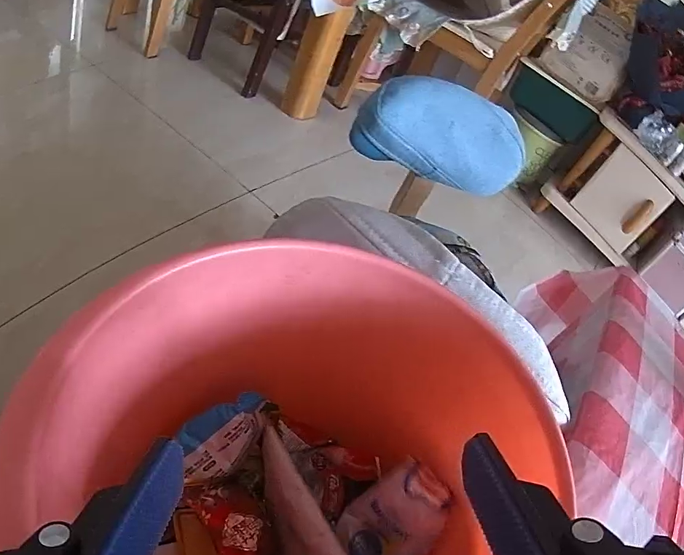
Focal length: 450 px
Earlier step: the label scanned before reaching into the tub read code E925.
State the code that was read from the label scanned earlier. The label scanned earlier read E925.
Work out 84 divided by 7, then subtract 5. 7
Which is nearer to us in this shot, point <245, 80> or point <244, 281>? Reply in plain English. Closer: point <244, 281>
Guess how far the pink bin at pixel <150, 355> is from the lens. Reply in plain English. Around 7.0 inches.
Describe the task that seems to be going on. The gripper seems to be picking up or placing packaged items in a round tub.
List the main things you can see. Round tub, packets, blue cushion, checked cloth, wooden furniture, tiled floor
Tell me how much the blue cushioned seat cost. Can't tell from the photo.
